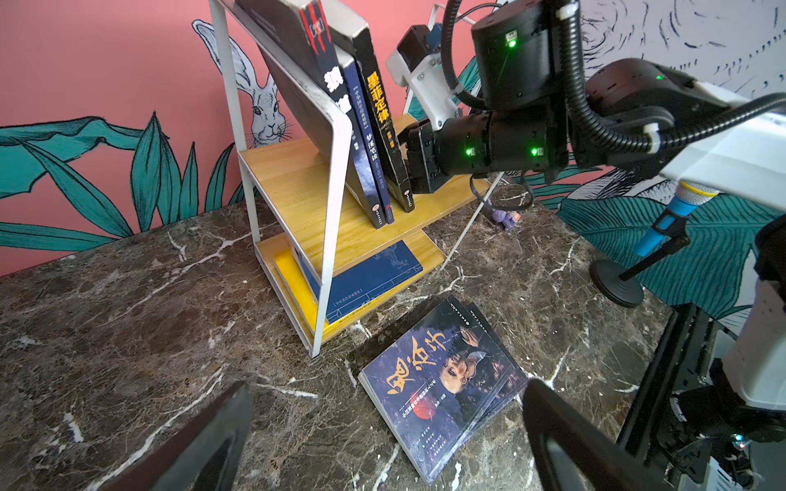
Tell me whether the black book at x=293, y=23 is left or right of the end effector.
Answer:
Left
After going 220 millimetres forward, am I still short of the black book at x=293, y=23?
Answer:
No
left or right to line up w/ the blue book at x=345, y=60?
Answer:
Left
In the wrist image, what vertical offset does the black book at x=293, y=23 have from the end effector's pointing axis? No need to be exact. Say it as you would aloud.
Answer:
Up by one hundred sixteen millimetres
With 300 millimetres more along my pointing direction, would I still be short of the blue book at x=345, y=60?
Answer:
No
